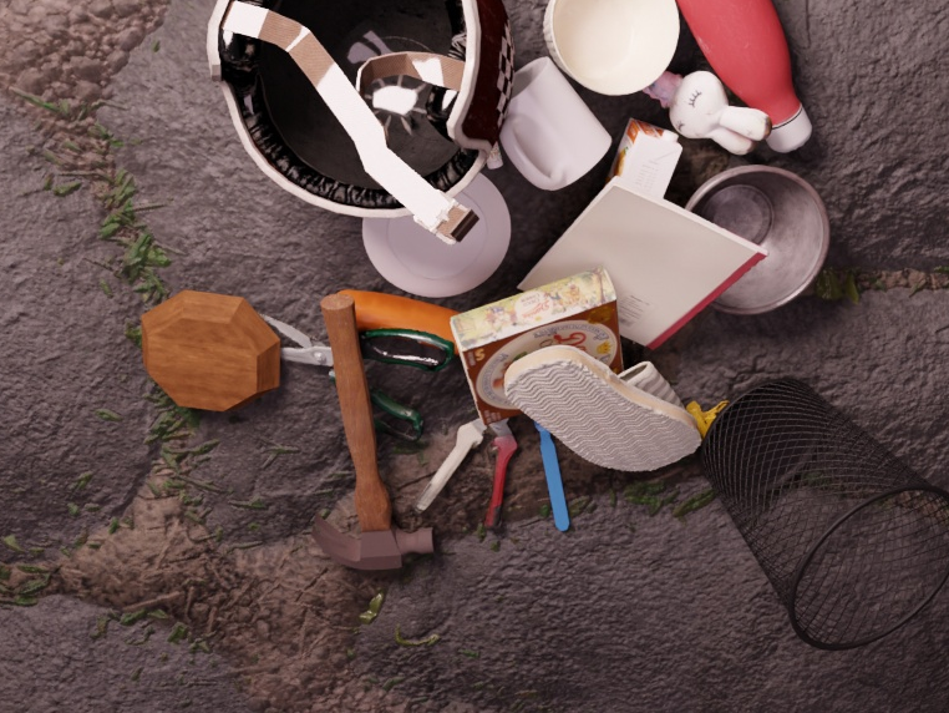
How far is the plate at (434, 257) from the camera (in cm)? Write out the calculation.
Edges: (371, 263), (508, 209)
Physical size parallel to the image plane ≈ 13.5 cm
Apparent size = √((508 − 371)² + (263 − 209)²) = 147 px
Focal length ≈ 1140 px
Distance from the camera = focal length × physical size ÷ apparent size = 1140 × 13.5 ÷ 147 = 104.7 cm
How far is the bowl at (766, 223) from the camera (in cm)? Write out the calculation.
Edges: (757, 165), (757, 314)
Physical size parallel to the image plane ≈ 14.0 cm
Apparent size = 314 − 165 = 149 px
Distance from the camera = focal length × physical size ÷ apparent size = 1140 × 14.0 ÷ 149 = 107.1 cm
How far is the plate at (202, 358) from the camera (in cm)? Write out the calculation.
Edges: (142, 350), (280, 350)
Physical size parallel to the image plane ≈ 12.6 cm
Apparent size = 280 − 142 = 138 px
Distance from the camera = focal length × physical size ÷ apparent size = 1140 × 12.6 ÷ 138 = 104.1 cm
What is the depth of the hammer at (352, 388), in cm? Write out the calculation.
Edges: (324, 297), (411, 553)
Physical size parallel to the image plane ≈ 25.4 cm
Apparent size = √((411 − 324)² + (553 − 297)²) = 270 px
Distance from the camera = focal length × physical size ÷ apparent size = 1140 × 25.4 ÷ 270 = 107.2 cm
